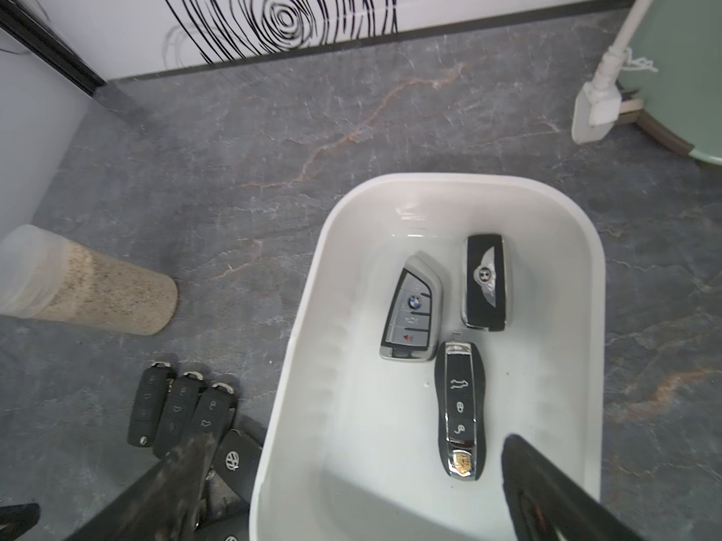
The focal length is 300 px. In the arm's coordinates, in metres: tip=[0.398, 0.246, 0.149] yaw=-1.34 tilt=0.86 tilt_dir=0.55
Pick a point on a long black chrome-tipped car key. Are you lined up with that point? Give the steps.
Long black chrome-tipped car key: at (461, 406)
Where the gripper would land, going straight down: (420, 410)
Offset right in the picture ≈ 0.029 m
Offset up in the picture ≈ 0.004 m
Picture right, in the arm's axes = (cos(yaw), sin(yaw)) = (cos(-1.34), sin(-1.34)) = (0.229, -0.973)
Picture up, in the arm's axes = (-sin(yaw), cos(yaw)) = (0.973, 0.229)
Move = offset right * picture right + offset up * picture up = 0.029 * (0.229, -0.973) + 0.004 * (0.973, 0.229) = (0.011, -0.027) m
New position = tip + move = (0.398, 0.246) + (0.011, -0.027) = (0.409, 0.219) m
Length of the move = sqrt(0.011^2 + (-0.027)^2) = 0.029 m
Lined up (within 0.02 m)? 0.029 >= 0.02, so no
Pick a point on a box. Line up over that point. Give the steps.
Box: at (305, 328)
Where the gripper would land, going straight down: (420, 410)
Offset right in the picture ≈ -0.065 m
Offset up in the picture ≈ 0.048 m
Picture right, in the arm's axes = (cos(yaw), sin(yaw)) = (cos(-1.34), sin(-1.34)) = (0.229, -0.973)
Picture up, in the arm's axes = (-sin(yaw), cos(yaw)) = (0.973, 0.229)
Move = offset right * picture right + offset up * picture up = -0.065 * (0.229, -0.973) + 0.048 * (0.973, 0.229) = (0.032, 0.074) m
New position = tip + move = (0.398, 0.246) + (0.032, 0.074) = (0.430, 0.320) m
Length of the move = sqrt(0.032^2 + 0.074^2) = 0.081 m
Lined up before moving (within 0.02 m)? 0.081 >= 0.02, so no
